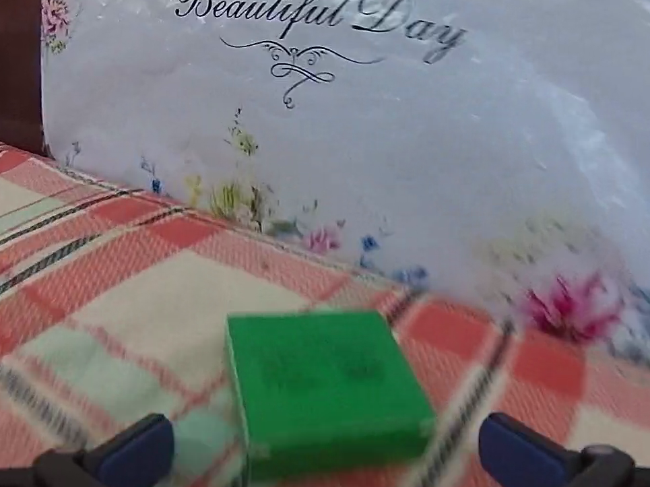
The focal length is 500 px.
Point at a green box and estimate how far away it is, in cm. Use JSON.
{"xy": [329, 393], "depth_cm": 15.1}
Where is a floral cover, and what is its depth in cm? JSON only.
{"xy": [479, 71], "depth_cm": 20.5}
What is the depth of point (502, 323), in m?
0.236
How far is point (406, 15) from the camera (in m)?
0.206
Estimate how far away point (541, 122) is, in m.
0.203
